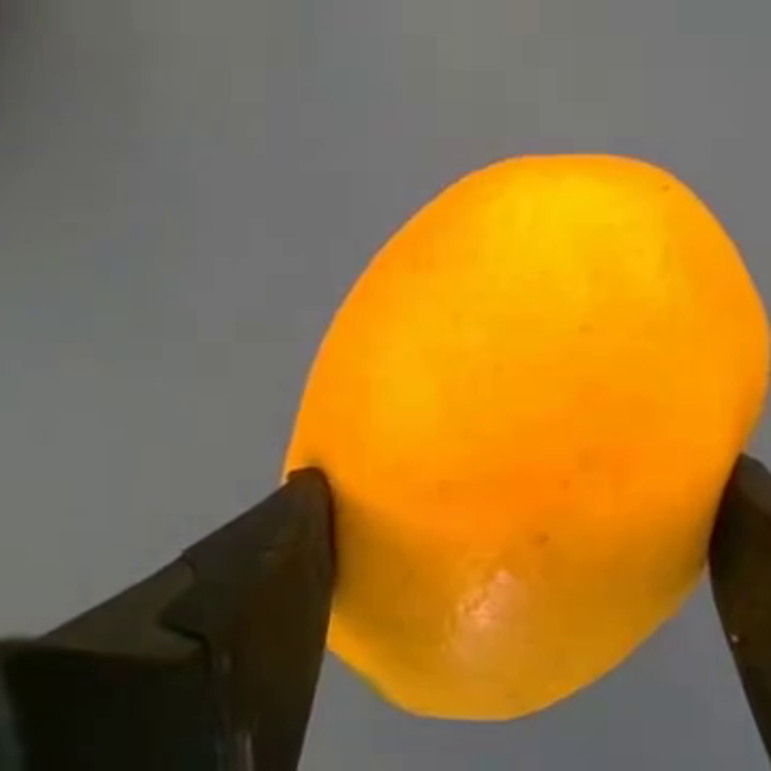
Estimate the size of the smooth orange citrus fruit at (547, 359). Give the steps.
Physical size ≈ 8.6 cm
Opposite edges: (418, 711), (621, 158)
Size in pixels = √((621 - 418)² + (711 - 158)²) = 589 px
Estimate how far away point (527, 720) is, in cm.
20.6
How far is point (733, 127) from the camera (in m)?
0.271
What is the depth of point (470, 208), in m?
0.099
